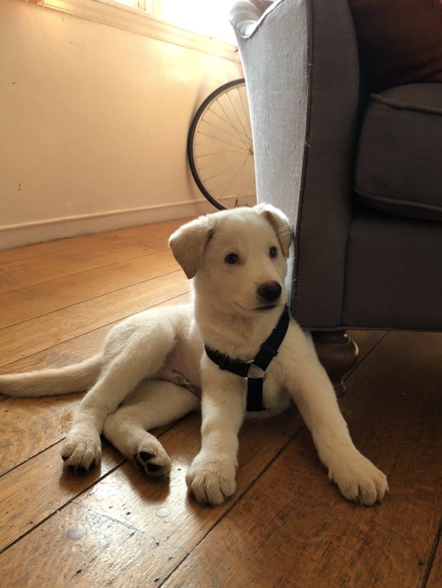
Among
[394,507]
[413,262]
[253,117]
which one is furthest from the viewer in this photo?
[253,117]

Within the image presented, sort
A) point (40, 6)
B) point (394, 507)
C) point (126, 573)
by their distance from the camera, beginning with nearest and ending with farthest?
1. point (126, 573)
2. point (394, 507)
3. point (40, 6)

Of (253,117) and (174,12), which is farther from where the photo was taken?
(174,12)

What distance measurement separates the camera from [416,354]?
169 centimetres

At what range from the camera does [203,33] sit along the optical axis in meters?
3.91

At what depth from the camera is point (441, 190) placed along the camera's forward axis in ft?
3.59

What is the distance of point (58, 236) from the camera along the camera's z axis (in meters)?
3.11

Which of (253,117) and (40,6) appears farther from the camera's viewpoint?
(40,6)

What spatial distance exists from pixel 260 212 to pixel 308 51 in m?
0.36

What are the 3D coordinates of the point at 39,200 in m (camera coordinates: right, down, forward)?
(-1.03, -0.53, 2.94)

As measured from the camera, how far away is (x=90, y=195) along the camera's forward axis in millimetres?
3260

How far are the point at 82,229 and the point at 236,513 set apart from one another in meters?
2.64

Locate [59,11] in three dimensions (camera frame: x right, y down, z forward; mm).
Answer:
(-886, -1550, 2847)

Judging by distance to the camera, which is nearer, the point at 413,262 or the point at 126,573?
the point at 126,573

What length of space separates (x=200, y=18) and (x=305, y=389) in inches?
150

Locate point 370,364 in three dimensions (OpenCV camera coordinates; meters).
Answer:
(0.47, 0.22, 1.61)

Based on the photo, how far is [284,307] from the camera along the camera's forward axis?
1.24 m

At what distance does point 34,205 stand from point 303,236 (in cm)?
216

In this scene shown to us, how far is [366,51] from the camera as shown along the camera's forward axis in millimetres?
1247

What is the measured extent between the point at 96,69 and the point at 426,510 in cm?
304

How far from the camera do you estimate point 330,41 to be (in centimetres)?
110

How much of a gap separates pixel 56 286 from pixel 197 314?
1213 millimetres

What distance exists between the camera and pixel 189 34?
3766 millimetres
